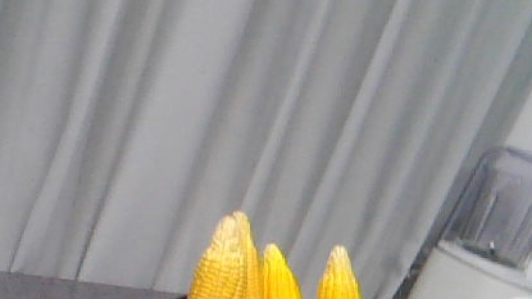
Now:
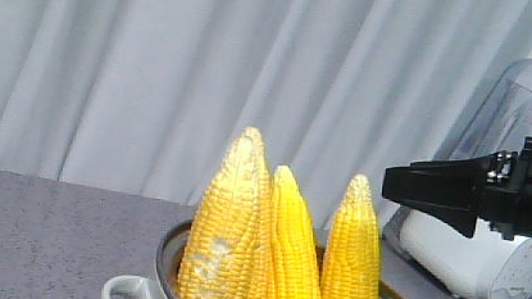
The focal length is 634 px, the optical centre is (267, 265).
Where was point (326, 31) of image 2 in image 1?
[311, 132]
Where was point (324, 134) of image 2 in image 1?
[319, 221]
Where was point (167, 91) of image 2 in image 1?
[171, 193]
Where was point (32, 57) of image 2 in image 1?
[51, 172]
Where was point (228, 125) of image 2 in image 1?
hidden
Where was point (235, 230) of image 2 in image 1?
[225, 294]
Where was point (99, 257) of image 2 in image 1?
out of view
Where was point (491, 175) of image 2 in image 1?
moved
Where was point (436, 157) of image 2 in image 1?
[428, 236]
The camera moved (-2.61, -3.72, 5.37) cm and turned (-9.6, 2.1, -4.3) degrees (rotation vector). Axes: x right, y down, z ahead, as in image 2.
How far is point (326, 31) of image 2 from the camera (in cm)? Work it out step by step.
Match in image 1: (311, 132)
Lens distortion: small
With the camera's turn undone = (311, 132) rotated by (9.6, -2.1, 4.3) degrees = (304, 20)
Disparity in x = 304 − 326 = -22 px
Pixels from centre = 304 − 267 = 37 px
Depth = (focal length × move right − pixels from centre × move ahead) / disparity = (634 × (-2.61) − 37 × 5.37) / (-22) = (-1654.74 − 198.69) / (-22) = -1853.43 / (-22) = 84.2 cm
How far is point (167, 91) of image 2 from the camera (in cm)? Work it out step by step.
Match in image 1: (171, 193)
Lens distortion: small
With the camera's turn undone = (171, 193) rotated by (9.6, -2.1, 4.3) degrees = (153, 73)
Disparity in y = 73 − 91 = -18 px
Pixels from centre = 73 − 265 = -192 px
Depth = (focal length × move down − pixels from centre × move ahead) / disparity = (634 × (-3.72) − (-192) × 5.37) / (-18) = (-2358.48 − (-1031.04)) / (-18) = -1327.44 / (-18) = 73.7 cm
